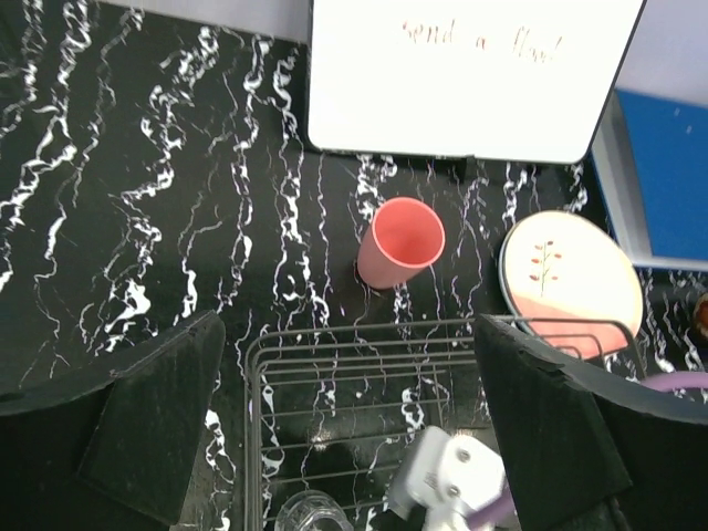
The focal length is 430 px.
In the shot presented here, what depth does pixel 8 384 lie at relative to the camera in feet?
1.277

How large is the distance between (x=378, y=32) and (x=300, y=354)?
0.384 meters

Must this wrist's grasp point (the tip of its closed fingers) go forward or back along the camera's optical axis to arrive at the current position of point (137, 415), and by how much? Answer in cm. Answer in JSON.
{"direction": "back", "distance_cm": 5.9}

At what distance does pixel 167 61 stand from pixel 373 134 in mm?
287

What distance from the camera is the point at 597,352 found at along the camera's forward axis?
0.549 metres

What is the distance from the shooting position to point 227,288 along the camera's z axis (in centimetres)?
47.5

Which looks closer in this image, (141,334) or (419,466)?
(419,466)

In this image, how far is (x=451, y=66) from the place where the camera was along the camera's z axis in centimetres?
53.9

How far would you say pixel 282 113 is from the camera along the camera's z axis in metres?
0.581

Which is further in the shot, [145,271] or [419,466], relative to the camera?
[145,271]

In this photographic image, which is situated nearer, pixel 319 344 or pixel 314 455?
pixel 314 455

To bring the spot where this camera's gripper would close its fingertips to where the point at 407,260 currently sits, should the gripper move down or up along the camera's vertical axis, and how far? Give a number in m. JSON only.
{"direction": "up", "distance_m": 0.030}

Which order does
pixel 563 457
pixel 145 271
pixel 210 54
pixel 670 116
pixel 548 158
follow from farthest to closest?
1. pixel 670 116
2. pixel 548 158
3. pixel 210 54
4. pixel 145 271
5. pixel 563 457

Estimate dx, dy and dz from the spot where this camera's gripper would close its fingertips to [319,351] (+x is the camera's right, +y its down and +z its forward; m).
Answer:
(-0.038, 0.071, 0.327)

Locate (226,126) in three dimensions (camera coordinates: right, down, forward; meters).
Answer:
(-0.165, -0.183, 0.549)

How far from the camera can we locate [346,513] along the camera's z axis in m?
0.424

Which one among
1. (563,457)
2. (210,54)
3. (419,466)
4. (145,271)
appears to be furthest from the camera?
(210,54)

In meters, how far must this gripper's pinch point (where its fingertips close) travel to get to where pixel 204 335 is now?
0.048

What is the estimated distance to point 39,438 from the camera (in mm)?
62

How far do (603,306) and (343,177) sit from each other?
1.282 feet

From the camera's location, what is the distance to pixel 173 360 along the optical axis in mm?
108

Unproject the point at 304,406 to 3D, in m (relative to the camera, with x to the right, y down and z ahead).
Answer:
(-0.053, 0.143, 0.451)

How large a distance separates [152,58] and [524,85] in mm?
490

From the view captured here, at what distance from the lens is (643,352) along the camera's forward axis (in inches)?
23.38

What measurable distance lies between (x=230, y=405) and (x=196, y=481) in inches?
2.90

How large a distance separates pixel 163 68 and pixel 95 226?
0.780ft

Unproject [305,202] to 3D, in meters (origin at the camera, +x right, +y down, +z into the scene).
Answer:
(-0.062, -0.083, 0.539)
